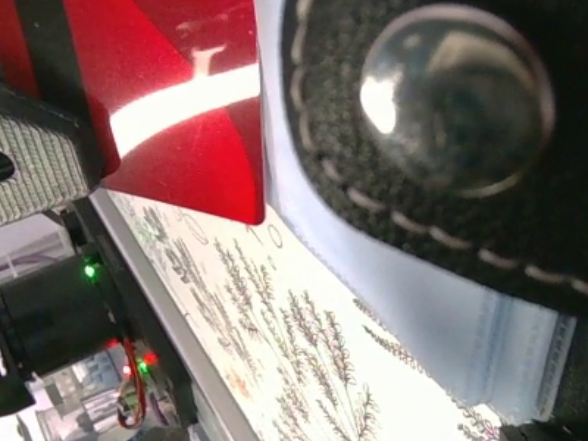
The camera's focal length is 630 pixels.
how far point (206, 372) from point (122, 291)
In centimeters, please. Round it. Estimated: 9 centimeters.
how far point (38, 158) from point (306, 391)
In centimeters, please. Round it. Estimated: 10 centimeters.
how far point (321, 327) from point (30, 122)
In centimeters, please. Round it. Estimated: 8 centimeters.
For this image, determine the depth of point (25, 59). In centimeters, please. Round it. 12 centimeters, roughly.
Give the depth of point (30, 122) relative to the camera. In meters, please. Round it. Looks like 0.12 meters.
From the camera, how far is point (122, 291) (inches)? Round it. Approximately 15 inches.
